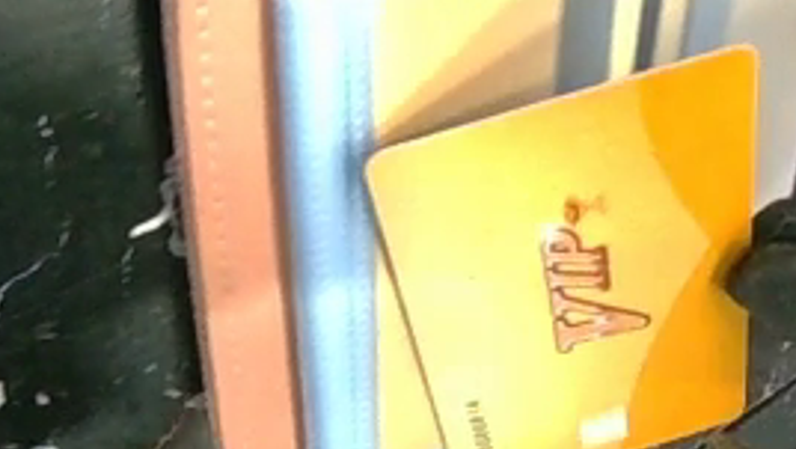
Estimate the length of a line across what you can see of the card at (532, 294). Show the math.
Actual size ≈ 5.4 cm
Opposite edges: (412, 331), (750, 229)
Size in pixels = √((750 - 412)² + (331 - 229)²) = 353 px
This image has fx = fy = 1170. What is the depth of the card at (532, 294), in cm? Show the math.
Depth = focal length · actual size / size in pixels = 1170 · 5.4 / 353 = 17.9 cm
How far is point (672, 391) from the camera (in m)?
0.202
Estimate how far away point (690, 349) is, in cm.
19.5
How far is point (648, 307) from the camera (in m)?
0.184
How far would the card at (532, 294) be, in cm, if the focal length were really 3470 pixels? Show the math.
Depth = focal length · actual size / size in pixels = 3470 · 5.4 / 353 = 53.1 cm
